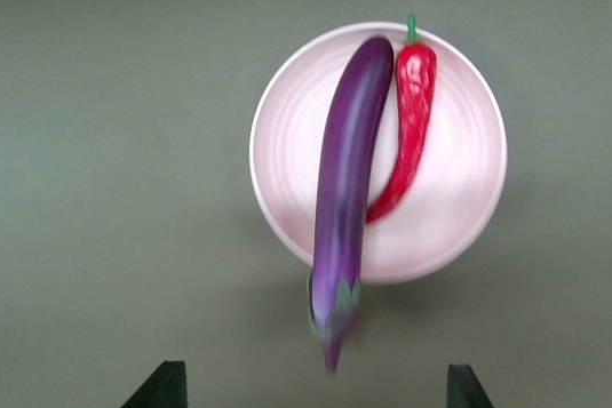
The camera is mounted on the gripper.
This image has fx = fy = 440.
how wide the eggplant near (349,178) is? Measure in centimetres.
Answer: 3.6 centimetres
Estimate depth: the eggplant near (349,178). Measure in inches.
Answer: 12.5 inches
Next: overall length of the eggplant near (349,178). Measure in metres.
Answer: 0.225 metres
